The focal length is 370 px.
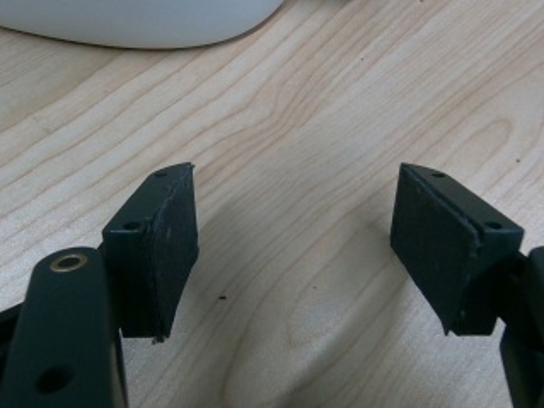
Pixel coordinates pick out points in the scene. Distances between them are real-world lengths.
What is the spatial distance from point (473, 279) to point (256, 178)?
69 mm

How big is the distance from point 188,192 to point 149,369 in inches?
1.79

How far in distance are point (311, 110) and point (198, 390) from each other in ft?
0.303

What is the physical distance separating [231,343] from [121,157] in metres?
0.068

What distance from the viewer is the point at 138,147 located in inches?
4.77

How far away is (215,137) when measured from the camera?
12.3cm

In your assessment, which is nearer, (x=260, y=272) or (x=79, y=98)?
(x=260, y=272)

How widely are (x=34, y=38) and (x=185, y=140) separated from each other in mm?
79

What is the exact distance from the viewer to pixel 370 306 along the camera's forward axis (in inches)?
3.91

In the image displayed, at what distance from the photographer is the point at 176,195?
8.1 cm

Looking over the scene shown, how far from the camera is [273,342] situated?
0.095 m

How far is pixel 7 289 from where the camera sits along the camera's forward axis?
0.100 meters

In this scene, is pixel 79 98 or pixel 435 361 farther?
pixel 79 98

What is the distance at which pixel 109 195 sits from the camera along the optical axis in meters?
0.113

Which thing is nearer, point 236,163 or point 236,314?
point 236,314

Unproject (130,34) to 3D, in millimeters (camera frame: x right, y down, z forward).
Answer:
(-52, -61, 134)

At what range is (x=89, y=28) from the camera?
0.134 metres

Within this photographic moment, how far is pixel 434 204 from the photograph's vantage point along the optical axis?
0.075 m

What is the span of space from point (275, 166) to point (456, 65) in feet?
0.268

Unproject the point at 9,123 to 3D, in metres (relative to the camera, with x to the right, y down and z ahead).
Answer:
(-0.089, -0.027, 0.124)

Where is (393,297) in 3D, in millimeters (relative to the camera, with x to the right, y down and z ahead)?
(33, 26, 101)
